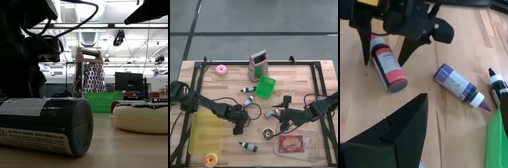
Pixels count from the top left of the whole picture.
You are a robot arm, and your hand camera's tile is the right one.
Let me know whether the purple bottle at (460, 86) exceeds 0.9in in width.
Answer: yes
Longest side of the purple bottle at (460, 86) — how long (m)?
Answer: The longest measurement of the purple bottle at (460, 86) is around 0.121m.
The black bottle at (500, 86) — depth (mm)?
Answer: Looking through the camera, the black bottle at (500, 86) is about 390mm away.
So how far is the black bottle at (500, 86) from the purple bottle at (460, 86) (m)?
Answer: A straight line from the black bottle at (500, 86) to the purple bottle at (460, 86) would be 0.093m long.
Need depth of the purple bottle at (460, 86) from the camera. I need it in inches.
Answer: In camera coordinates, the purple bottle at (460, 86) has a depth of 13.6in.
